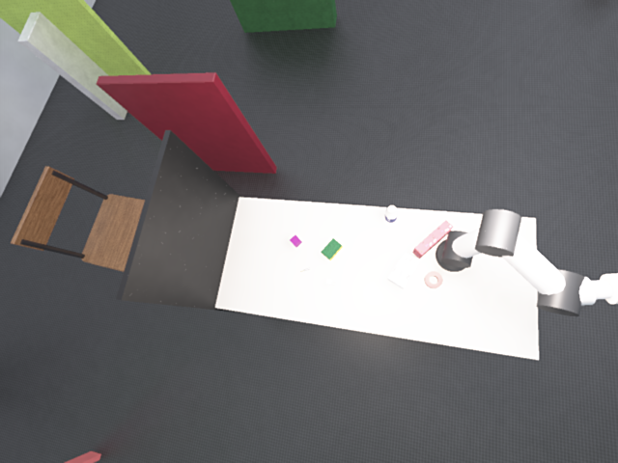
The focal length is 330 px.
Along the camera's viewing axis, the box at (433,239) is 1.3 meters out.
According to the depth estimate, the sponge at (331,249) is 1.4 meters from the camera.
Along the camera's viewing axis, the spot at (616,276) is 0.9 meters out.
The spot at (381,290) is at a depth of 1.4 meters.
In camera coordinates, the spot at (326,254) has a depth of 1.4 meters.
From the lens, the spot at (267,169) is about 2.3 meters away.
